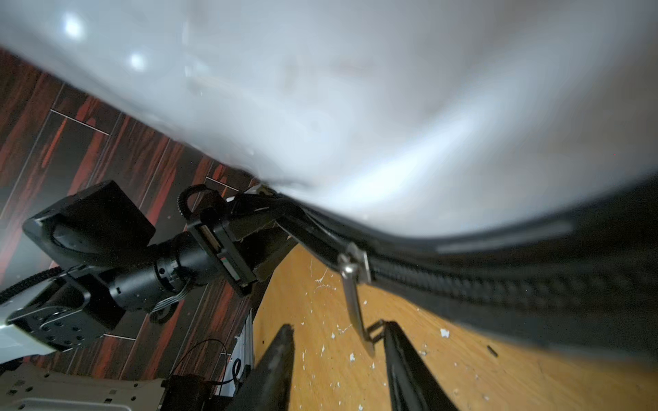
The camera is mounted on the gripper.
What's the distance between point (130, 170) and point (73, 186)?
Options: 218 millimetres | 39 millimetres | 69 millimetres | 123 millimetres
123 millimetres
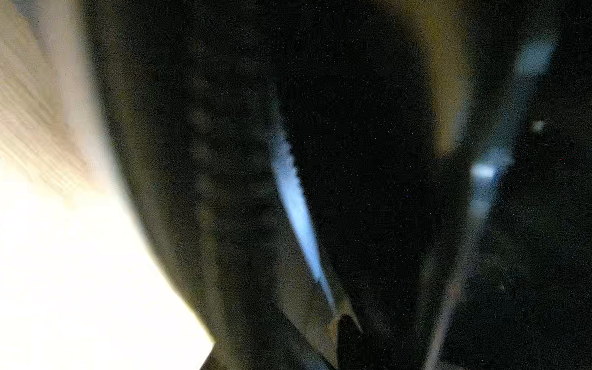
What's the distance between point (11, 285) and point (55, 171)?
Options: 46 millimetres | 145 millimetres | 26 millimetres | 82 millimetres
46 millimetres
